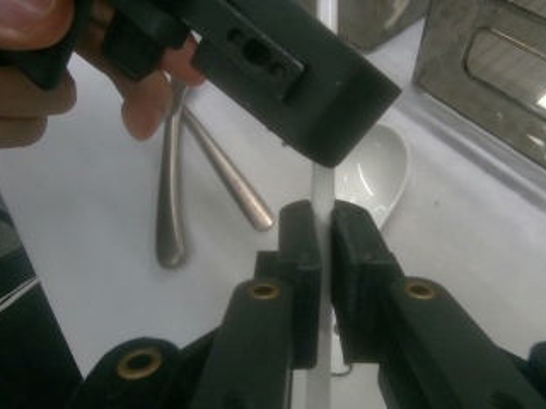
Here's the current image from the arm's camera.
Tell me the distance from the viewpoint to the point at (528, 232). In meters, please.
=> Looks like 0.190 metres.
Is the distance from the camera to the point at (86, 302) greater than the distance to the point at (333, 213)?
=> yes
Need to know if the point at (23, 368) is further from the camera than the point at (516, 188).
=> yes
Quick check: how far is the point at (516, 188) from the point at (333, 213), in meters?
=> Roughly 0.173 metres.
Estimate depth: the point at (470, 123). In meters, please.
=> Around 0.228 metres.
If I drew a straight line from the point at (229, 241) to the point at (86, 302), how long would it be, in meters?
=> Around 0.085 metres.
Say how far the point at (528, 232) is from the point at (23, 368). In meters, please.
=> That's roughly 0.312 metres.
